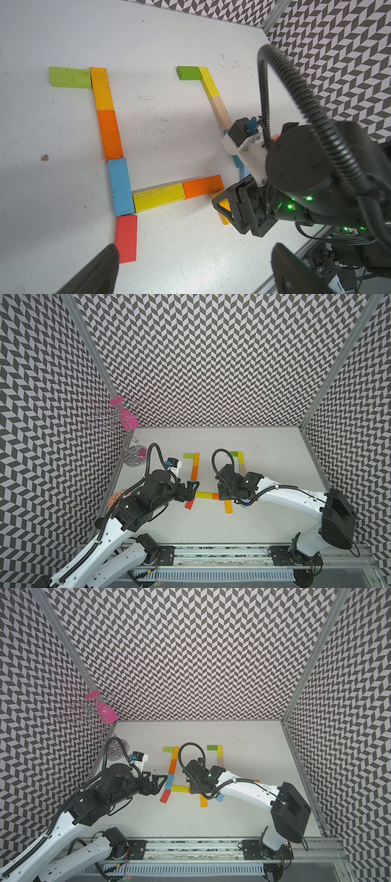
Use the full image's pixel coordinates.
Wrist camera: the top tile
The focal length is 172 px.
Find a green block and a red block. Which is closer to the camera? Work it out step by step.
Green block: pixel (70, 77), depth ≈ 31.3 cm
Red block: pixel (127, 238), depth ≈ 26.0 cm
Compare the depths: 26.0 < 31.3
Answer: red block
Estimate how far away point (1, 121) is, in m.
0.256
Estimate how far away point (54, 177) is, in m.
0.259
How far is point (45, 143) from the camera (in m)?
0.269
